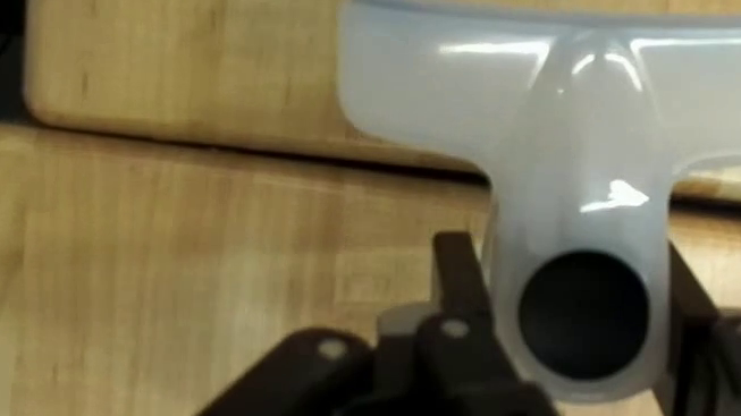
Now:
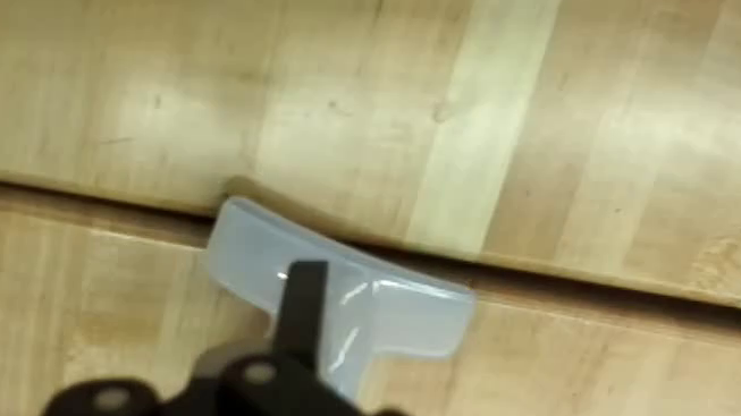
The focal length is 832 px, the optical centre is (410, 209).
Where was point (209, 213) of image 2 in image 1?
hidden
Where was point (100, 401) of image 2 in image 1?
on the gripper
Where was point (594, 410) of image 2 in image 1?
out of view
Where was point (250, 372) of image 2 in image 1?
on the gripper
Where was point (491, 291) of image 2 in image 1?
out of view
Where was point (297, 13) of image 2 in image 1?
out of view
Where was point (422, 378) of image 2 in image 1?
out of view
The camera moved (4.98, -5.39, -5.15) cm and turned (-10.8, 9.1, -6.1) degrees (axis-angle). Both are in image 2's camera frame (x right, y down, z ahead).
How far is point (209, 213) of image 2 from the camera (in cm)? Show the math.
Match in image 1: hidden, so can't triangulate
Depth by eye ≈ 26.3 cm
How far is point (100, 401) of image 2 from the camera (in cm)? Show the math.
Match in image 1: it moves with the camera, so can't triangulate
Depth by eye ≈ 10.4 cm
